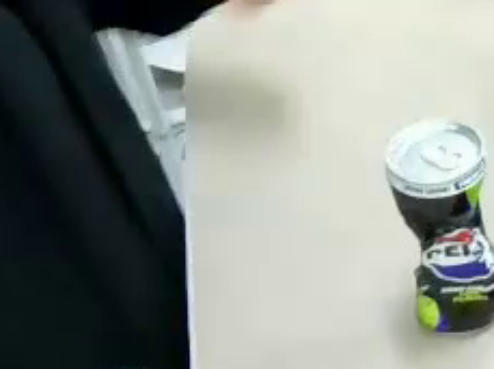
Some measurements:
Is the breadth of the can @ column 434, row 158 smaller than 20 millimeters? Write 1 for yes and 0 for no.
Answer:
0
